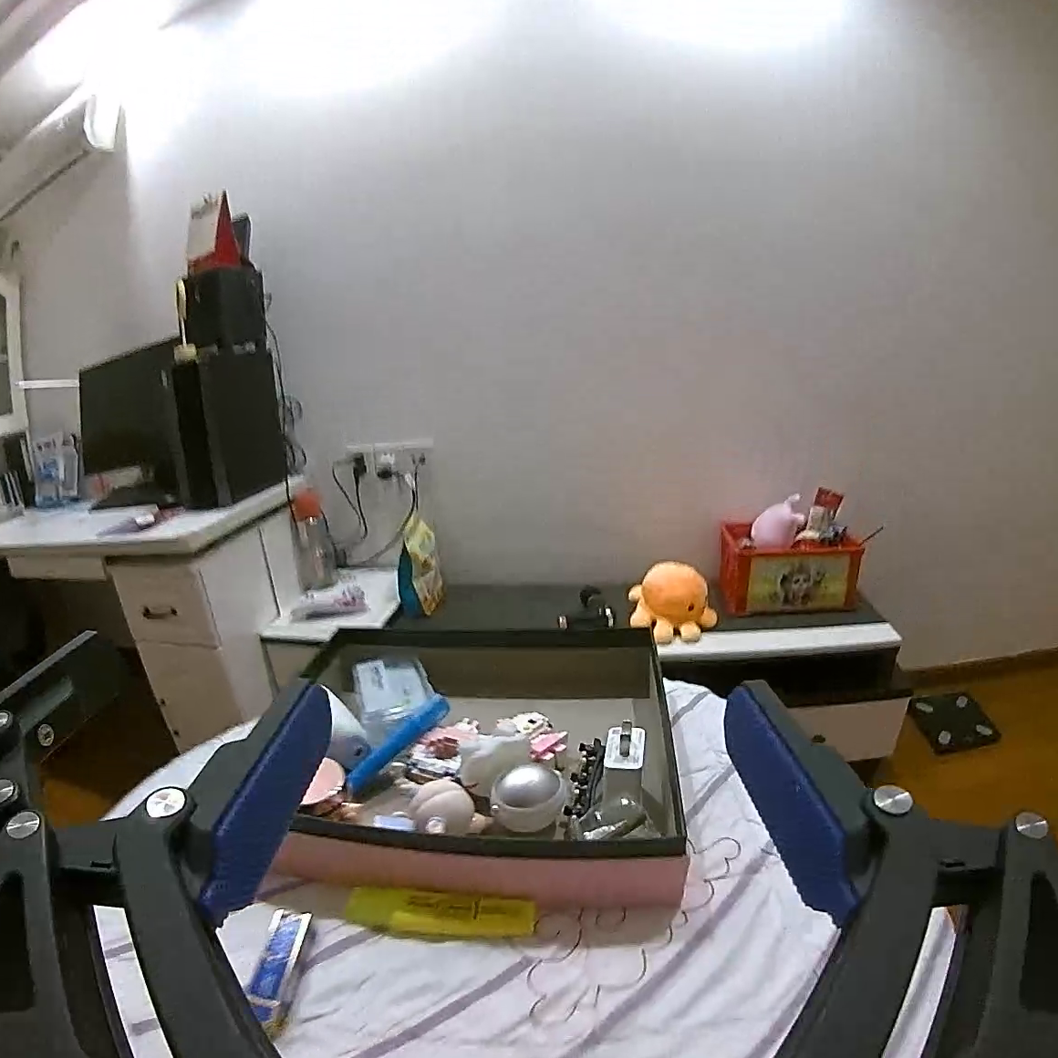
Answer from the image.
Query: Before the grasp: does the orange plush at column 669, row 597 fit within a 8 inches grip aperture?
Result: yes
Query: How far is the orange plush at column 669, row 597 from me, looking through this camera?
Result: 44.8 inches
